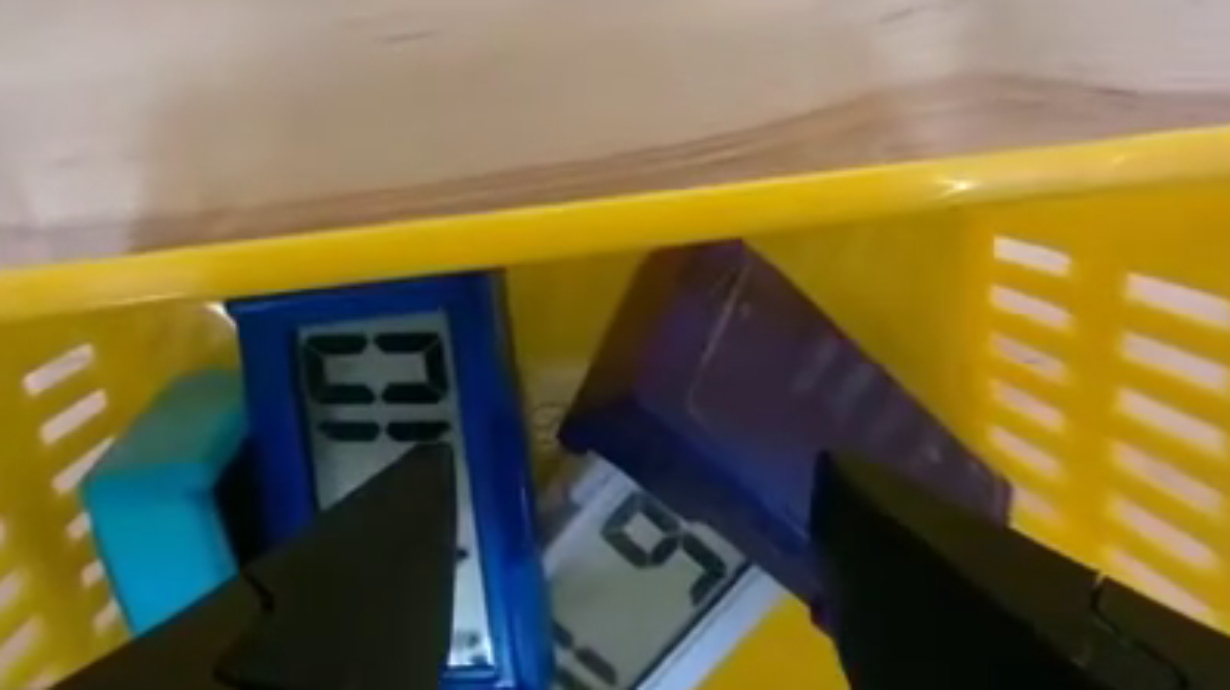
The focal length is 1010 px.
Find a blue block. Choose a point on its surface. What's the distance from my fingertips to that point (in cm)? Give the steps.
Where the fingertips would meet: pixel (638, 512), depth ≈ 11.0 cm
Blue block: pixel (147, 486), depth ≈ 11.6 cm
Ahead = object depth − fingertip depth = 11.6 − 11.0 = 0.6 cm
Right of the fingertips ≈ -5.6 cm
Down from the fingertips ≈ -0.2 cm
Distance = √(ahead² + right² + down²) = √(0.6² + (-5.6)² + (-0.2)²) = 5.6 cm
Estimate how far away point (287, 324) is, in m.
0.12
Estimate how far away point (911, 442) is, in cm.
12.8
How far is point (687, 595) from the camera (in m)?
0.14
